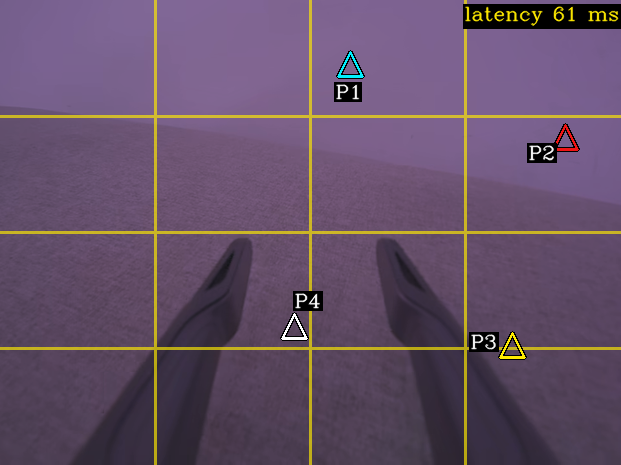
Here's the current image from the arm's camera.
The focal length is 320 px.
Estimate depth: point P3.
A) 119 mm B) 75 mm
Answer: A
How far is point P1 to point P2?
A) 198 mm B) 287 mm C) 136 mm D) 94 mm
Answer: B
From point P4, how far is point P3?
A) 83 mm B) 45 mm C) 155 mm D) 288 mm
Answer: A
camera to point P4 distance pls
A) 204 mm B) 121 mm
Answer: B
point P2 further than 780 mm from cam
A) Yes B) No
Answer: B
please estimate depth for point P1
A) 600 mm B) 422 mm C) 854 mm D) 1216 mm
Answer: B
